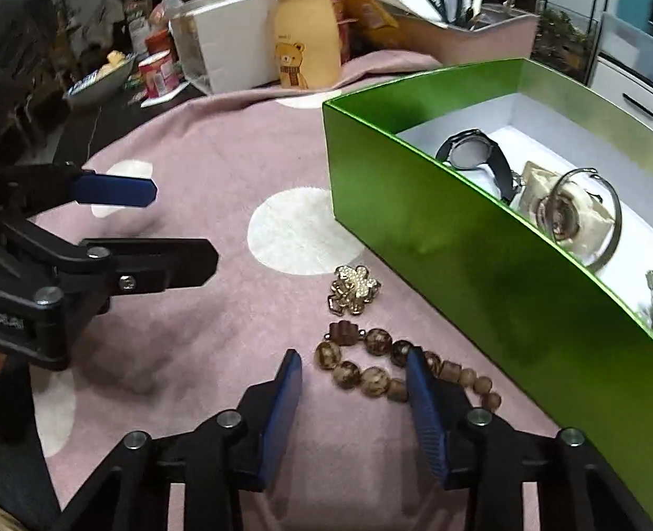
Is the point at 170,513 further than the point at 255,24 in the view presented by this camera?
No

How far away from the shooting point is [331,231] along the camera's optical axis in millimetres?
183

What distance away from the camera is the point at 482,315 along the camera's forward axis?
0.116 m

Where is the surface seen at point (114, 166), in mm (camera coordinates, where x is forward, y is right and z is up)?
(254, -207, 95)

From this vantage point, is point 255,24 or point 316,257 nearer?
point 316,257

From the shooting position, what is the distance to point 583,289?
0.068 metres

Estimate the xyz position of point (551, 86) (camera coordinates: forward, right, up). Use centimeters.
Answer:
(18.5, 17.7, 14.9)

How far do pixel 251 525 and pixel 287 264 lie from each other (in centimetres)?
12.8

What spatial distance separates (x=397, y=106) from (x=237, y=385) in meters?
0.162

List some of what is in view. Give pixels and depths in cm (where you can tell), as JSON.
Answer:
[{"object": "shiny green box", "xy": [490, 291], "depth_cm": 10.5}, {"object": "brown wooden bead bracelet", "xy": [391, 370]}]

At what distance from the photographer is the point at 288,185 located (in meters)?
0.212

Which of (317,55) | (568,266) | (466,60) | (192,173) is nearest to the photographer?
(568,266)

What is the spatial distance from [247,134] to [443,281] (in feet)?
0.712

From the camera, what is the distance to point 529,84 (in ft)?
0.659

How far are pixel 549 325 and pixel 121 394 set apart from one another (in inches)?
7.46

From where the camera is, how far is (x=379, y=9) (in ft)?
0.986

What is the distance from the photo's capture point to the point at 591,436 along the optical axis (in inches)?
3.32

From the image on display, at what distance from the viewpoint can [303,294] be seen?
159mm
